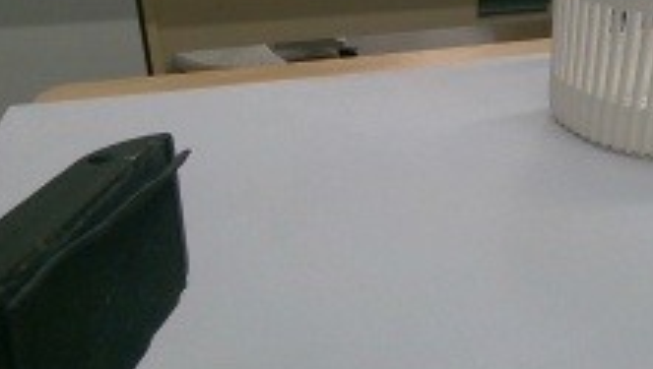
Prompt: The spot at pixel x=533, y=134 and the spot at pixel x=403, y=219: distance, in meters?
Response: 0.124

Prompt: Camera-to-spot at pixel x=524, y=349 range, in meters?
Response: 0.220

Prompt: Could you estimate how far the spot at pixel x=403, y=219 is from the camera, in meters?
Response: 0.295

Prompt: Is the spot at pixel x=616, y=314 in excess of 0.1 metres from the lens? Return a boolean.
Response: true

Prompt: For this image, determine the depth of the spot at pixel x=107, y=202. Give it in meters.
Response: 0.078

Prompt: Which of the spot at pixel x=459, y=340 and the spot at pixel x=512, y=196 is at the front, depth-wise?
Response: spot at pixel x=459, y=340

